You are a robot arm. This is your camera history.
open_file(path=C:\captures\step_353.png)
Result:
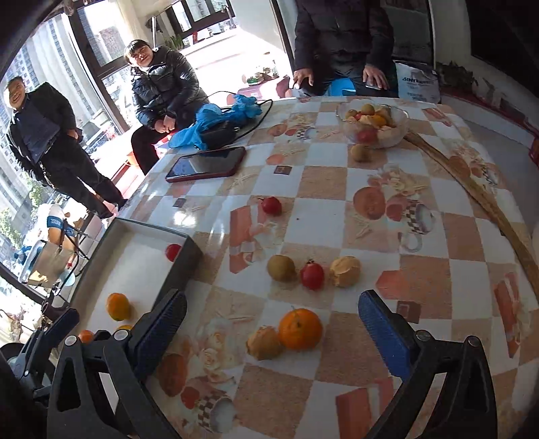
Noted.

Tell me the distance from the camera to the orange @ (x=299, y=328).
143 mm
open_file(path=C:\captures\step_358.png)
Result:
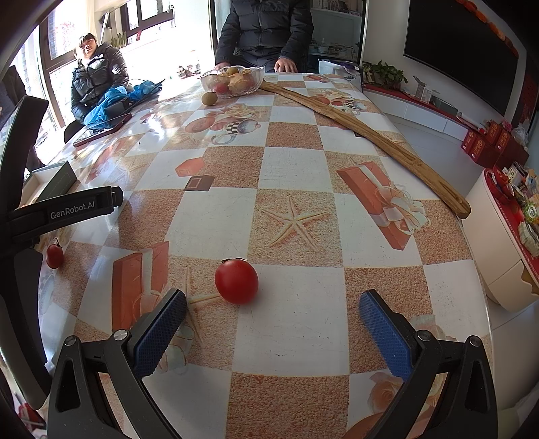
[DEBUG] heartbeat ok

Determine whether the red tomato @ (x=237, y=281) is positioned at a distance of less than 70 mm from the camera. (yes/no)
No
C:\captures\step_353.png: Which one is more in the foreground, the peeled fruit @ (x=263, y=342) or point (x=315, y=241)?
The peeled fruit @ (x=263, y=342)
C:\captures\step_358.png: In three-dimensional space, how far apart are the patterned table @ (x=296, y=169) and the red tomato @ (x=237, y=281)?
120 mm
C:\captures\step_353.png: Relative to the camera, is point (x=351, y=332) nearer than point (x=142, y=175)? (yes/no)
Yes
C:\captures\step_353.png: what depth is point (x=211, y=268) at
230 mm
